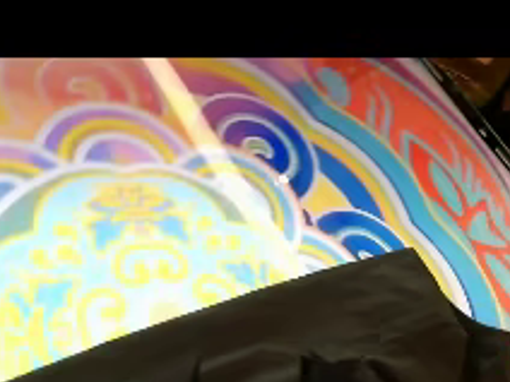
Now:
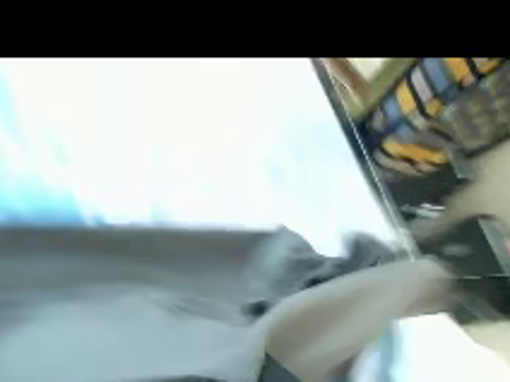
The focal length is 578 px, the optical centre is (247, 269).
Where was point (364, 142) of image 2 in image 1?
[496, 129]
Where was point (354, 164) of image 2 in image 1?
[491, 158]
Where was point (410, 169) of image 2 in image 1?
out of view
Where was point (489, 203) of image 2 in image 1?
out of view
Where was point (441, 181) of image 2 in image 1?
out of view
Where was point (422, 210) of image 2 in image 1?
out of view
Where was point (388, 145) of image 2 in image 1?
out of view
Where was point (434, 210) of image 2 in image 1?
out of view
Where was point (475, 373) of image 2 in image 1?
out of view
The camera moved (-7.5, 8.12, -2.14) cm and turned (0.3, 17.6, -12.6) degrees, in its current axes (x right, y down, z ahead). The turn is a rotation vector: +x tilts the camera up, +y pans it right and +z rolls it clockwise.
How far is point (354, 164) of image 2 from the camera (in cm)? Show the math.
In image 1: (491, 158)
Lens distortion: small
With the camera's turn undone = (491, 158) rotated by (-0.3, -17.6, 12.6) degrees = (318, 203)
Shift in y = 203 - 164 = 39 px
Pixels from centre = 203 - 269 = -66 px
Depth = (focal length * move down - pixels from centre * move ahead) / shift = (578 * 8.12 - (-66) * (-2.14)) / 39 = (4693.36 - 141.24) / 39 = 4552.12 / 39 = 116.7 cm
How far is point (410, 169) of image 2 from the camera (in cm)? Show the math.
In image 1: out of view, so can't triangulate
Depth by eye ~ 127.1 cm
